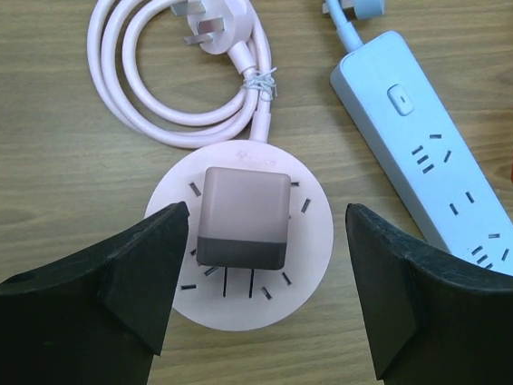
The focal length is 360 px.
**Question:** From where this photo was taken, how far away is the plug at (218, 10) (centimeters)? Round it. Write numbers in words.
**Answer:** nineteen centimetres

**Question:** Horizontally speaking, is the plug at (218, 10) right of the tool tip? Reply YES or NO.
**Answer:** NO

